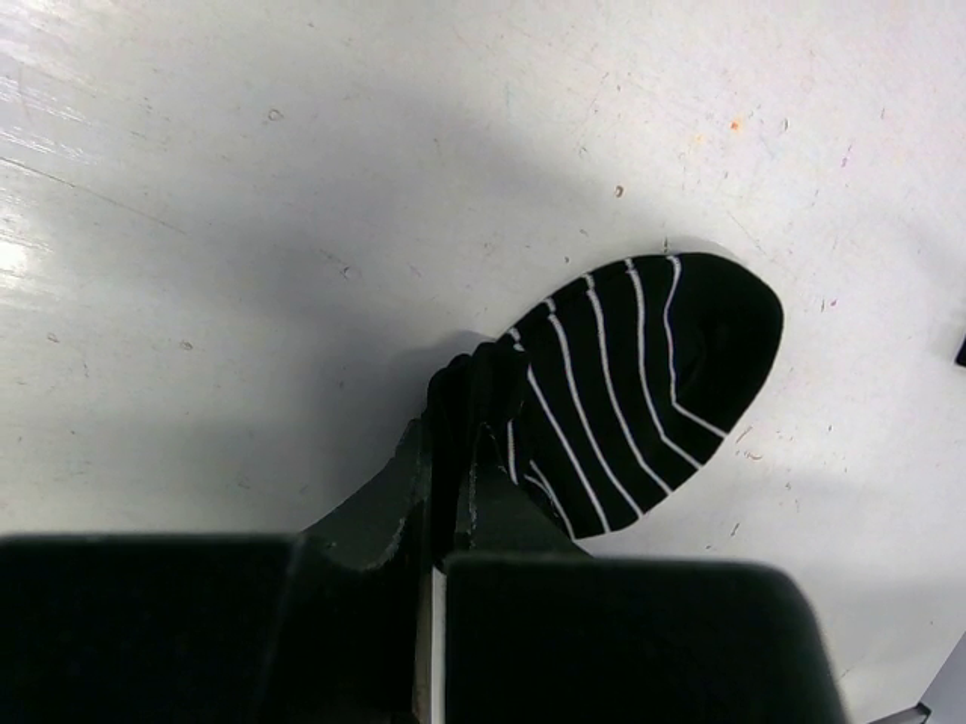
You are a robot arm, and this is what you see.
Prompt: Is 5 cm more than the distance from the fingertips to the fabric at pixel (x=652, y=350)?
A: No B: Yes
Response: A

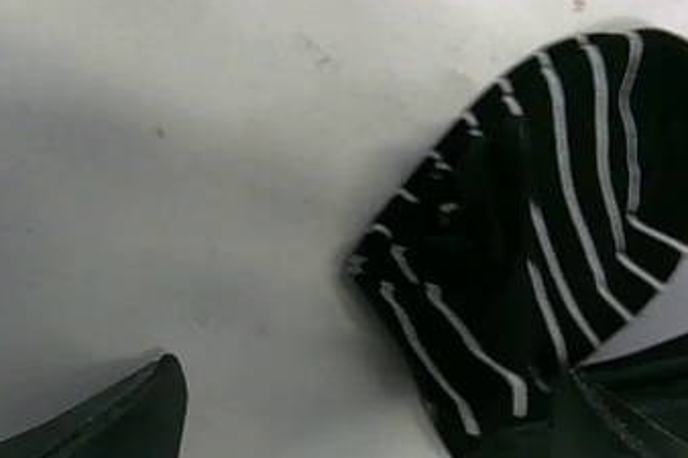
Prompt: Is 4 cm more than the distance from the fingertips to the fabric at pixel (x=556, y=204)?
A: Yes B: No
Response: B

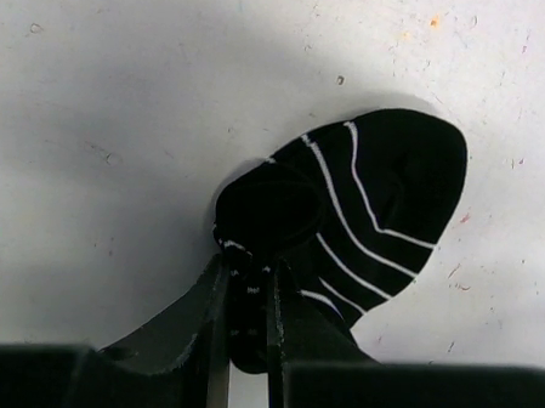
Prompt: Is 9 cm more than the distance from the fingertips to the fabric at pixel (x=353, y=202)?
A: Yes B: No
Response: A

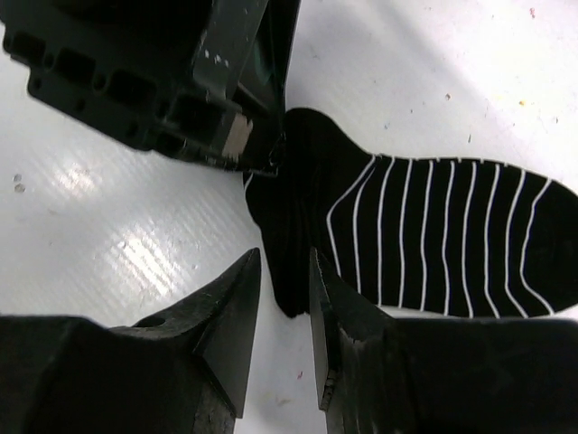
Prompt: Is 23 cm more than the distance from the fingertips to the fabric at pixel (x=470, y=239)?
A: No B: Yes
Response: B

